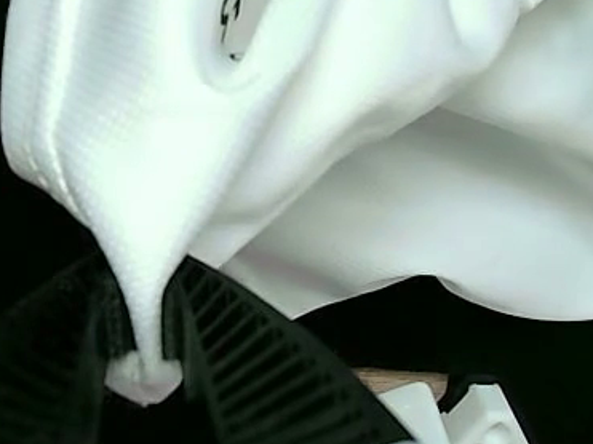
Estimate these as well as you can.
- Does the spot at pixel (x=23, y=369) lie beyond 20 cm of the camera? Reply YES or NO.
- NO
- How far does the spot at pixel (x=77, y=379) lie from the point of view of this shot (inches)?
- 3.8 in
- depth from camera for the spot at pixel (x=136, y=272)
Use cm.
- 11.9 cm
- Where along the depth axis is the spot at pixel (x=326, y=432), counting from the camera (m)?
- 0.090 m
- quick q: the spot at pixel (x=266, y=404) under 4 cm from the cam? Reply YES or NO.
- NO
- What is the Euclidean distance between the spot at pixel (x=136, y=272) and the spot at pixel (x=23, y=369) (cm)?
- 2.8 cm
